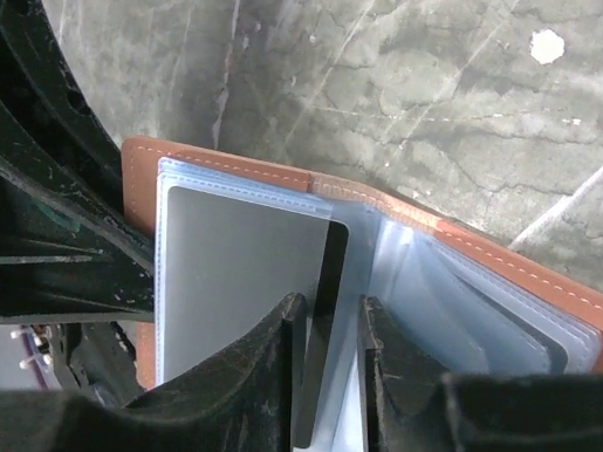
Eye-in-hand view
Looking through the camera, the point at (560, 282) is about 10.7 centimeters away.
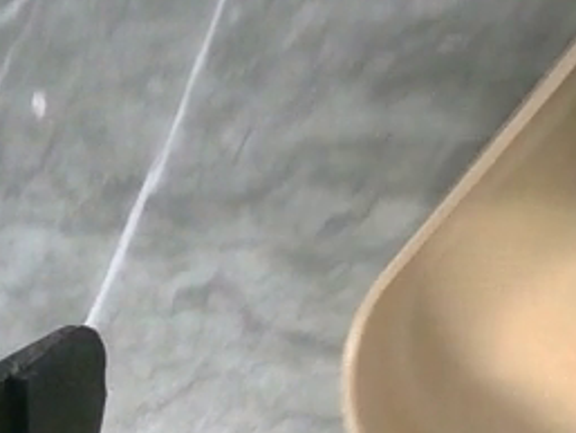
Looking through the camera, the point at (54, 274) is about 25.6 centimeters away.
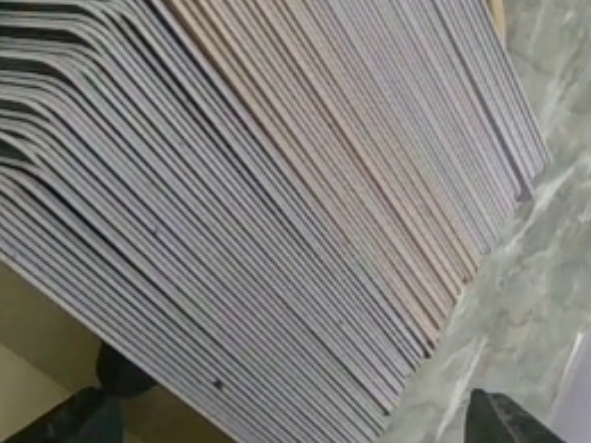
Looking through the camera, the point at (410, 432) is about 27.2 centimeters away.
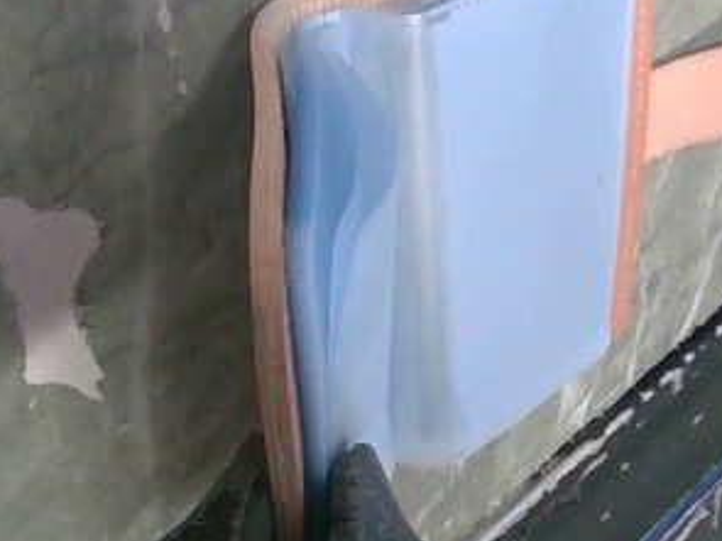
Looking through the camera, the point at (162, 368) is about 17.5 centimeters away.
